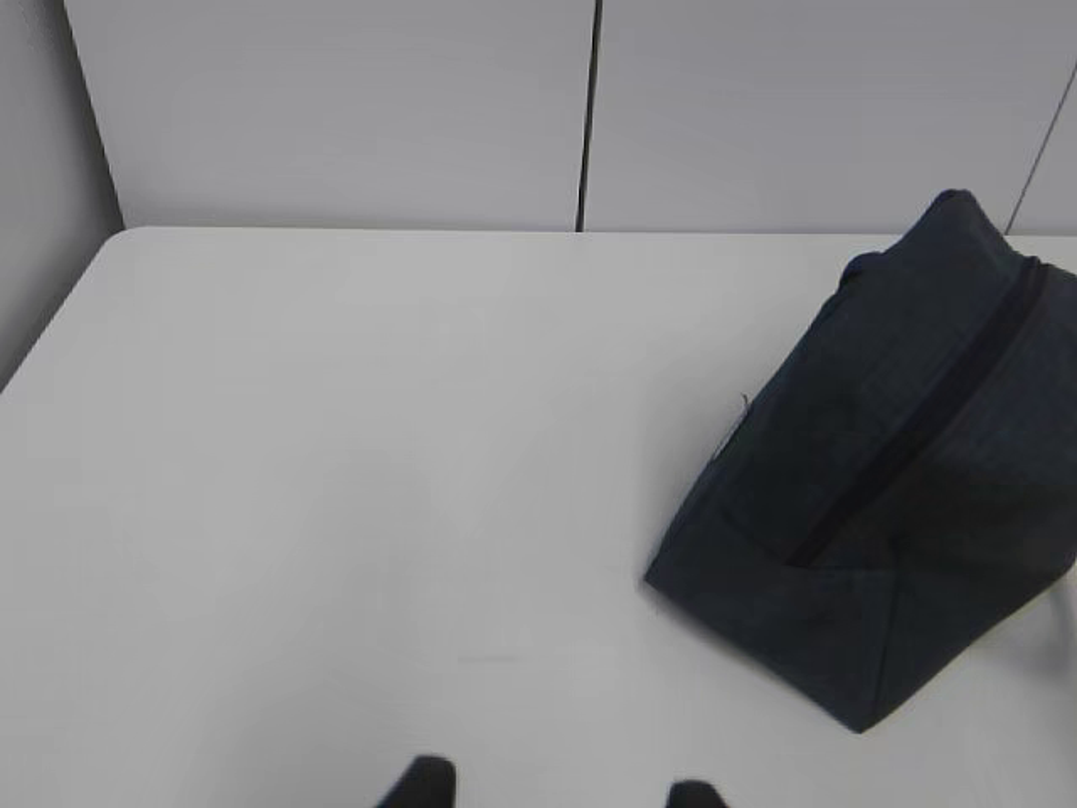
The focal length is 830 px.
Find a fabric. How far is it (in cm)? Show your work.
Location: (884, 505)
Endpoints: (777, 672), (1061, 271)
Span in the image = √((1061 - 777)² + (672 - 271)²) = 491 px
Real span ≈ 22.3 cm
Depth = focal length × real span / span in the image = 830 × 22.3 / 491 = 37.7 cm
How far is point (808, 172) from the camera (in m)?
0.769
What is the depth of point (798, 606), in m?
0.394
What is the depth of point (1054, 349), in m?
0.329
